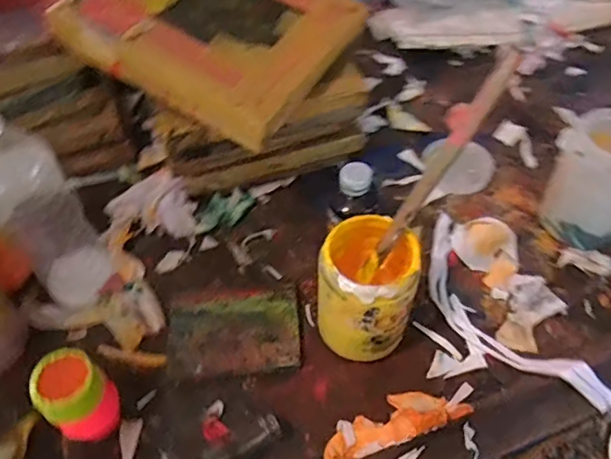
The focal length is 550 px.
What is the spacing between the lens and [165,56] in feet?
1.851

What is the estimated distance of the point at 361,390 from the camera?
0.573 meters

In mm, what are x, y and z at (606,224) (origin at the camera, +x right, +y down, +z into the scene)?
(325, -6, 592)

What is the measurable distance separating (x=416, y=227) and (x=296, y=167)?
180mm

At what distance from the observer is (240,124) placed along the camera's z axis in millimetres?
575

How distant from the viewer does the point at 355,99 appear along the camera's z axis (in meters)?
0.657

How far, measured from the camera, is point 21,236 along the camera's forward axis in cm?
55.5

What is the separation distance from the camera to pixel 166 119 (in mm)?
631

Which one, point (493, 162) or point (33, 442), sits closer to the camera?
point (33, 442)

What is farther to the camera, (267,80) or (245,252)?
(245,252)

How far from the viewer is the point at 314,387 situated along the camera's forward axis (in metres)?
0.577

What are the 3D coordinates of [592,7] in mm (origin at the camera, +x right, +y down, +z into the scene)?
(479, -369, 915)

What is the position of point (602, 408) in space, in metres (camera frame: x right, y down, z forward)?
(0.293, 0.177, 0.542)

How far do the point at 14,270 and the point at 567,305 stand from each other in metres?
0.613

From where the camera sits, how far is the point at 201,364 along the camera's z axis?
0.575m

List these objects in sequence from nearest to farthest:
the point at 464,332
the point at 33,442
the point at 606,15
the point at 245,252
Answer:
the point at 33,442, the point at 464,332, the point at 245,252, the point at 606,15

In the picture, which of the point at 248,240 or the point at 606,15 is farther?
the point at 606,15

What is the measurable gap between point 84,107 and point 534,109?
0.633m

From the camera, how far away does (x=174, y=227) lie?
2.274ft

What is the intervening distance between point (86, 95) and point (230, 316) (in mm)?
342

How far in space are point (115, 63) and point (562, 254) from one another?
22.05 inches

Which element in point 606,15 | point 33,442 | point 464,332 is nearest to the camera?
point 33,442

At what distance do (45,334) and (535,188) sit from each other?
2.053ft
